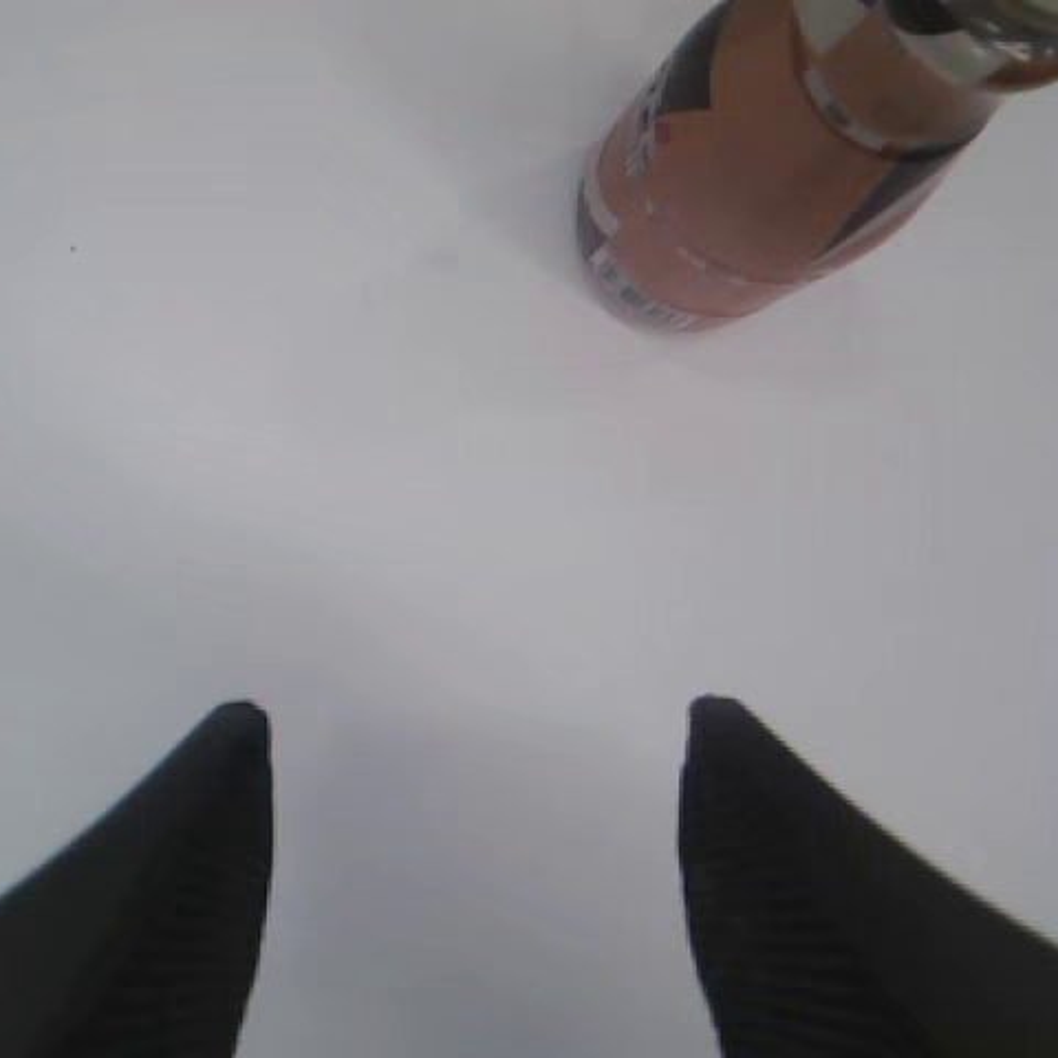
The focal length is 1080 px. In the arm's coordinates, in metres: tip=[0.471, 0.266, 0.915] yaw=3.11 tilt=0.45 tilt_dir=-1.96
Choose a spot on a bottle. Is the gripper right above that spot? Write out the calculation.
Bottle: pixel (792, 157)
Spot straight below the gripper: (369, 655)
Offset right in the picture ≈ 0.061 m
Offset up in the picture ≈ 0.092 m
Picture right, in the arm's axes = (cos(yaw), sin(yaw)) = (cos(3.11), sin(3.11)) = (-1.000, 0.032)
Picture up, in the arm's axes = (-sin(yaw), cos(yaw)) = (-0.032, -1.000)
Move = offset right · picture right + offset up · picture up = 0.061 · (-1.000, 0.032) + 0.092 · (-0.032, -1.000) = (-0.064, -0.090) m
Goal = tip + move = (0.471, 0.266) + (-0.064, -0.090) = (0.407, 0.176) m
Length of the move = √((-0.064)² + (-0.090)²) = 0.110 m
Lined up (within 0.02 m)? 0.110 ≥ 0.02, so no
